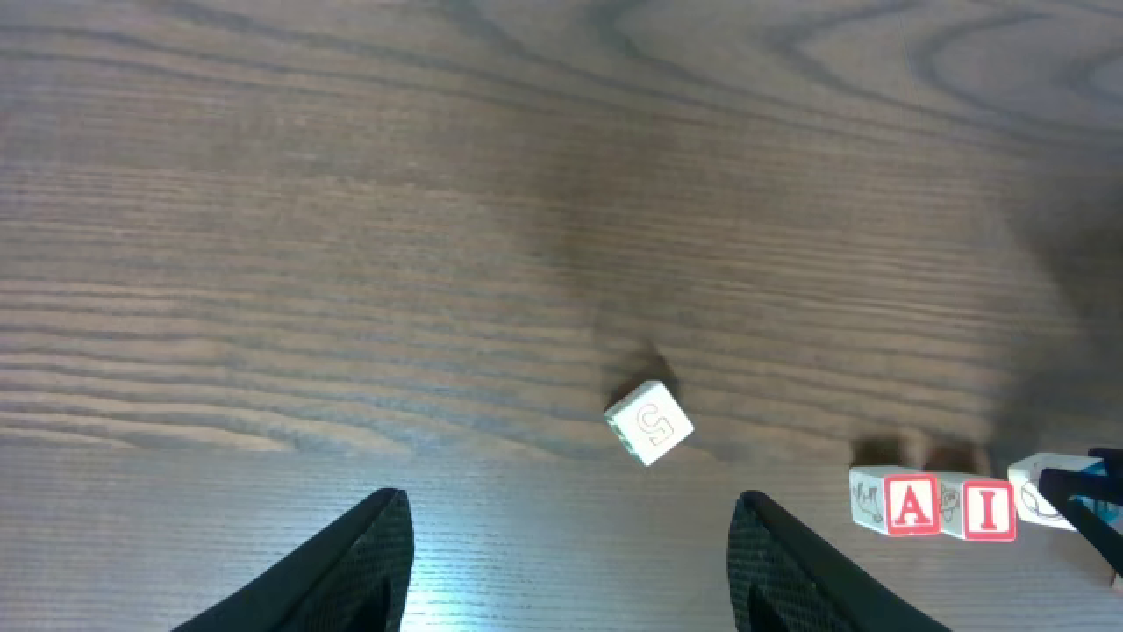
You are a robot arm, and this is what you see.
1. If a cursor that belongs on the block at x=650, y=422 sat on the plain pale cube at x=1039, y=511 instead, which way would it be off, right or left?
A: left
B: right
B
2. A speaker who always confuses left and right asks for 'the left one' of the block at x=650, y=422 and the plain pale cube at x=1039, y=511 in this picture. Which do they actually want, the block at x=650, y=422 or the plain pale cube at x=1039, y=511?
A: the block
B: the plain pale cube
B
